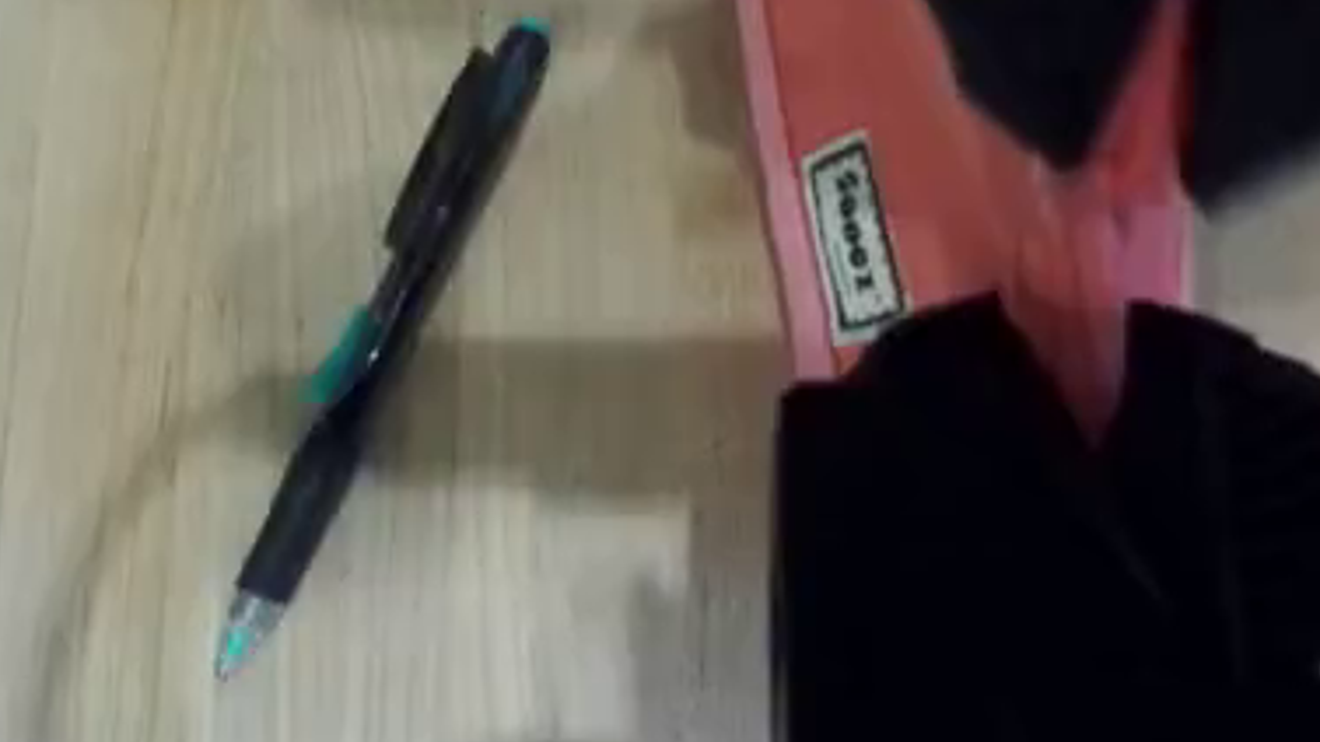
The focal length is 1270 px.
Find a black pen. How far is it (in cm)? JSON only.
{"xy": [498, 82], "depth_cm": 27.2}
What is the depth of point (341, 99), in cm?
27.9
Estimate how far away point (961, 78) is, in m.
0.178
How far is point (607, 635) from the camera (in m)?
0.258
